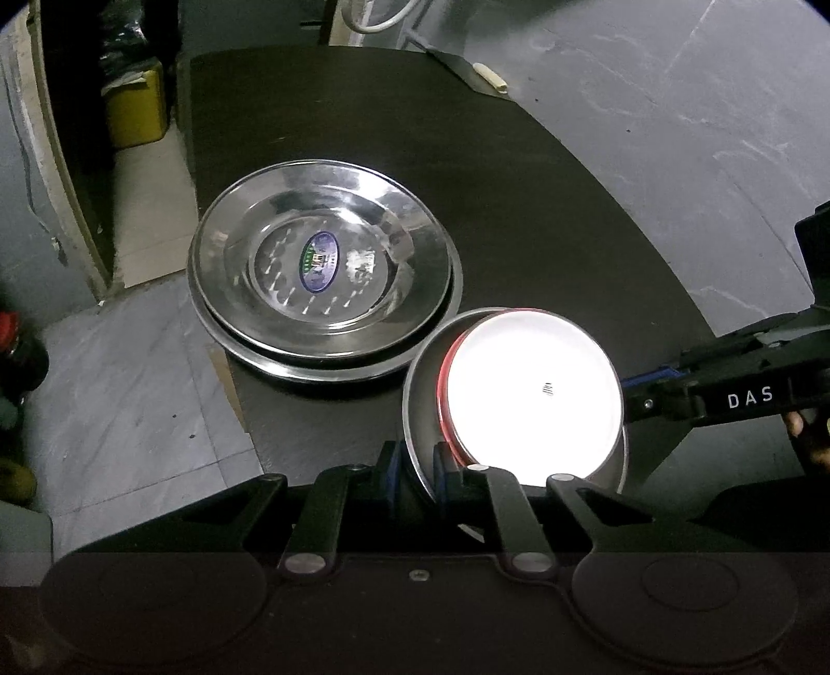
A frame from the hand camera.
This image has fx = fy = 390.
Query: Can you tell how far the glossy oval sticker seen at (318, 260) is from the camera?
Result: Roughly 235 mm.
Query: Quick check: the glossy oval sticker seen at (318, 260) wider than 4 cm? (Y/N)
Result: N.
